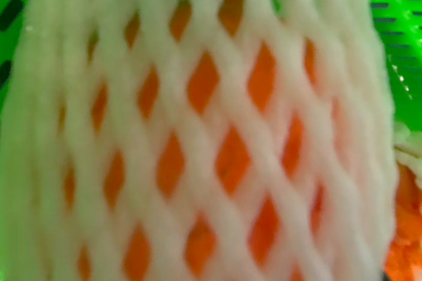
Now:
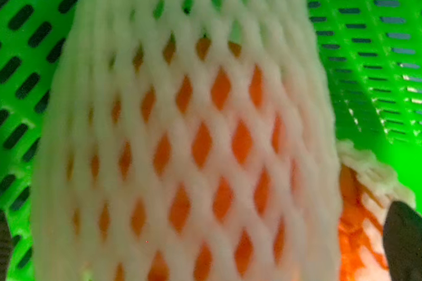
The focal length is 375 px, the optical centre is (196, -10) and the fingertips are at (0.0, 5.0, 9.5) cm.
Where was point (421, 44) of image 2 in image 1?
out of view
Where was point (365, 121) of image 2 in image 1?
[417, 89]
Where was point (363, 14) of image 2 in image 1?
out of view
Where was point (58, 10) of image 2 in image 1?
out of view
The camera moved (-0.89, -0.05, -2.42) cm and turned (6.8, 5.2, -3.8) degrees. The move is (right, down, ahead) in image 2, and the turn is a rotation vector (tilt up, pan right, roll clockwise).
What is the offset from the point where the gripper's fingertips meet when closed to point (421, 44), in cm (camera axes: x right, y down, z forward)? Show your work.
Same point in image 1: out of view, so can't triangulate
Depth ≈ 11.2 cm
Right of the camera = (x − centre x) × depth / focal length = (421 − 196) × 11.2 / 375 = 6.7 cm
Down from the camera = (y − centre y) × depth / focal length = (44 − (-10)) × 11.2 / 375 = 1.6 cm
From the fingertips = (right, down, depth) − fingertips = (6.7, 1.6, 11.2) − (0.0, 5.0, 9.5) = (6.7, -3.4, 1.7) cm
Would the fingertips close on that exact spot? no
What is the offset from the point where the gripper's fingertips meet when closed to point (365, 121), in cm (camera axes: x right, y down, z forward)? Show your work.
Same point in image 1: (417, 89)
Lens distortion: small, but non-square pixels can throw off triangulation
Depth ≈ 16.1 cm
Right of the camera ≈ 7.3 cm
Down from the camera ≈ 5.3 cm
From the fingertips = (right, down, depth) − fingertips = (7.3, 5.3, 16.1) − (0.0, 5.0, 9.5) = (7.3, 0.3, 6.6) cm
Would the fingertips close on that exact spot? no
